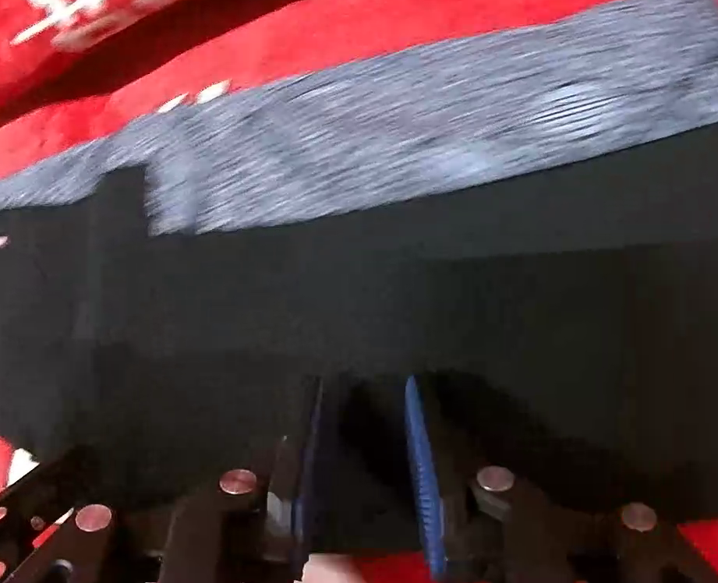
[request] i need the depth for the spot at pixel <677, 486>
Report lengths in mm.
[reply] 121 millimetres
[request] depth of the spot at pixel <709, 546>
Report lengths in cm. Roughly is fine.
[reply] 12 centimetres
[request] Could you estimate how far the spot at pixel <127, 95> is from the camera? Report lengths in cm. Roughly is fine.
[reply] 30 centimetres
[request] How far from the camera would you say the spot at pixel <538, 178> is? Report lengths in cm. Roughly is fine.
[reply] 15 centimetres
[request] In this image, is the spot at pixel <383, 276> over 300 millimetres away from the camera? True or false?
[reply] false
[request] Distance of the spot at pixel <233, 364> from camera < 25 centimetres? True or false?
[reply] true
